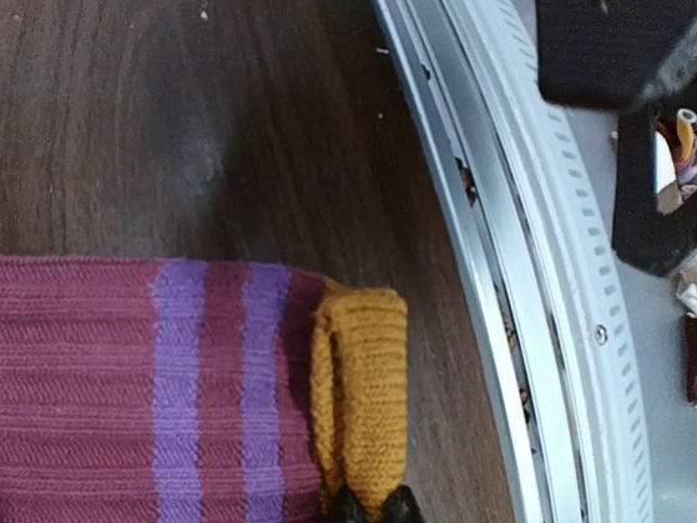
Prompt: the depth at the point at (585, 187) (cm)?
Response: 20.8

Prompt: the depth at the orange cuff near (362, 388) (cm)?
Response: 8.5

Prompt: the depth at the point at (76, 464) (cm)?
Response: 6.3

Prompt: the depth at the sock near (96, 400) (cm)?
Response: 6.9

